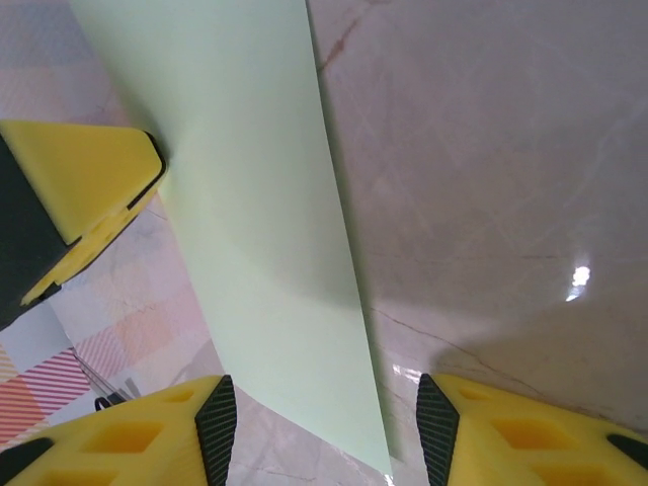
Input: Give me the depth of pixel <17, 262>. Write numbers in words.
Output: Eleven centimetres
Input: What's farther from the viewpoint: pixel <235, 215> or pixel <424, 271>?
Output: Pixel <235, 215>
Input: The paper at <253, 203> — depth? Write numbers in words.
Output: Eleven centimetres
